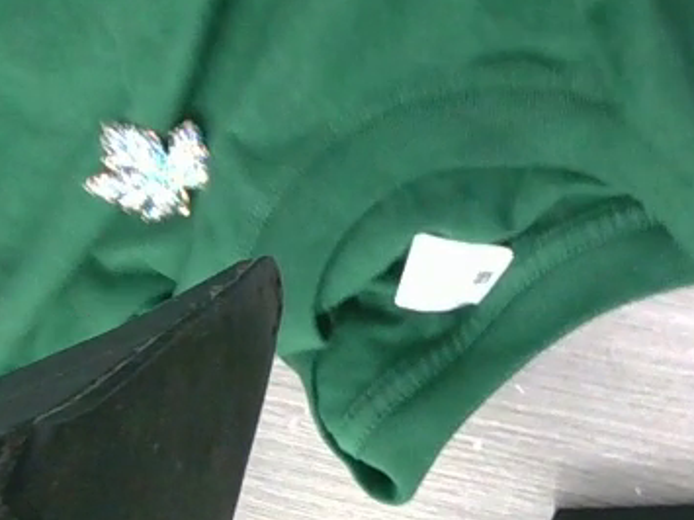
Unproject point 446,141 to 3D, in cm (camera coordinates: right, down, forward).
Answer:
(3.0, -3.5, 24.9)

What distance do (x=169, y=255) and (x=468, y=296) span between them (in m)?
0.109

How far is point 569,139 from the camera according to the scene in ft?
0.788

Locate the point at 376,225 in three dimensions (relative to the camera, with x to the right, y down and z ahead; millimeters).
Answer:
(10, -11, 266)

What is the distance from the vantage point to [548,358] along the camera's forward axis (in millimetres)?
288

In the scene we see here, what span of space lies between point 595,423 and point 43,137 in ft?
0.732

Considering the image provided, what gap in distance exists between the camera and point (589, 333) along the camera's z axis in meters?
0.277

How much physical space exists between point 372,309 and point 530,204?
67mm

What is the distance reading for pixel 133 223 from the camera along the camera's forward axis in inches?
12.41

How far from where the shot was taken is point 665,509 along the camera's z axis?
293 millimetres

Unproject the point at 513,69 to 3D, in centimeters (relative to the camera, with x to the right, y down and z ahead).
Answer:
(4.9, -5.7, 24.5)

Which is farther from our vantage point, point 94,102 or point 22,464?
point 94,102

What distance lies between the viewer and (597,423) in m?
0.292

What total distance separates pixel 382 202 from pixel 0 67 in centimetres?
15.8

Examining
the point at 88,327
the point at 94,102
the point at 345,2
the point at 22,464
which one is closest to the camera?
the point at 22,464

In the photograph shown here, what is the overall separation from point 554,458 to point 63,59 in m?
0.222

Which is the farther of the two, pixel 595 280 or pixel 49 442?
pixel 595 280

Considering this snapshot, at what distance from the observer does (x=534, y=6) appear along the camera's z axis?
23.3 centimetres

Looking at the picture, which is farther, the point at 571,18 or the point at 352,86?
the point at 352,86

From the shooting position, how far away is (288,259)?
27.5 centimetres

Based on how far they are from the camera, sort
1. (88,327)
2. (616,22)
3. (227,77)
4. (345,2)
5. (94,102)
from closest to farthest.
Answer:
(616,22) < (345,2) < (227,77) < (94,102) < (88,327)

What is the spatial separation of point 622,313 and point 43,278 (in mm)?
204

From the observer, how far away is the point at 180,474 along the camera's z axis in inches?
4.62
